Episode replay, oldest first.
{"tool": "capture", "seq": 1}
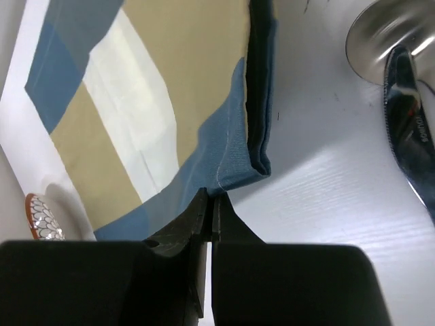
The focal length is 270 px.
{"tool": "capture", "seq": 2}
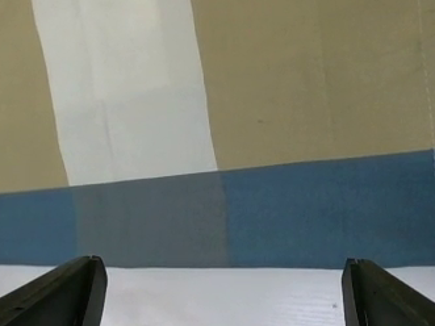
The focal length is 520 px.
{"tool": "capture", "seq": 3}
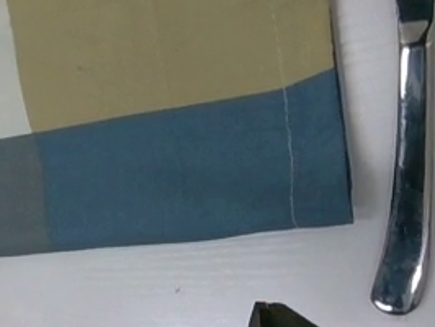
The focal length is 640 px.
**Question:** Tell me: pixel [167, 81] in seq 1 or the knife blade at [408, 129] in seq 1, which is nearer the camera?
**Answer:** The knife blade at [408, 129] in seq 1

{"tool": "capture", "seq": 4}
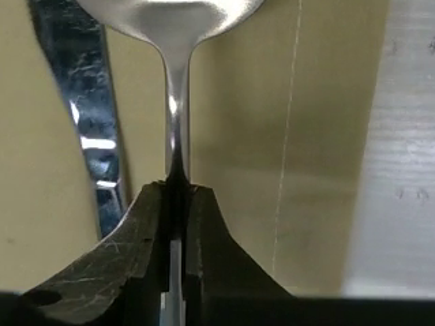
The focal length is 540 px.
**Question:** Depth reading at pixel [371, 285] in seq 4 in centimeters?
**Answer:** 18.2 cm

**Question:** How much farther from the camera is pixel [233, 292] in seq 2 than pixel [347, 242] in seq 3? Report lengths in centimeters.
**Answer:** 5.3 cm

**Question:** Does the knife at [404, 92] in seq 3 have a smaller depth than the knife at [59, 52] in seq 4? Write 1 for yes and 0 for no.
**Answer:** 0

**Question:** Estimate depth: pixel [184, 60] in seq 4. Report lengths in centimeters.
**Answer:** 12.3 cm

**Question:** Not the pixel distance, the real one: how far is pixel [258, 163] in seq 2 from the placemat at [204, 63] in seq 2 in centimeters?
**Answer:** 6.8 cm

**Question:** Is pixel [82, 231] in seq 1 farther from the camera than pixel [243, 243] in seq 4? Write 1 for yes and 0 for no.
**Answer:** 1

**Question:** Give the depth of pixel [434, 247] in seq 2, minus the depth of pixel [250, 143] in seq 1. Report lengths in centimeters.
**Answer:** 11.2 cm

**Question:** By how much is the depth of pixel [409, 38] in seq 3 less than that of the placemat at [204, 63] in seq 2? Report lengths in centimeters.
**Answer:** 5.5 cm

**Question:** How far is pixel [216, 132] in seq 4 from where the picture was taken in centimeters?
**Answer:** 15.6 cm

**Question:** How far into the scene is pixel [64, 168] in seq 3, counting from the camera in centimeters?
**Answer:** 31.2 cm

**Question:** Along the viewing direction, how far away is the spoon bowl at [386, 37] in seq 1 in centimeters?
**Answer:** 15.2 cm

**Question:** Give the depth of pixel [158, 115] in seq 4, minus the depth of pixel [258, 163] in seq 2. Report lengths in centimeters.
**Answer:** -14.5 cm

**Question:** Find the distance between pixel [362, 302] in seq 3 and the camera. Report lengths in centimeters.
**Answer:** 27.9 cm

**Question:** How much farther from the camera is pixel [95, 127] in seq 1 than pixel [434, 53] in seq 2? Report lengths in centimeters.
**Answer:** 13.8 cm

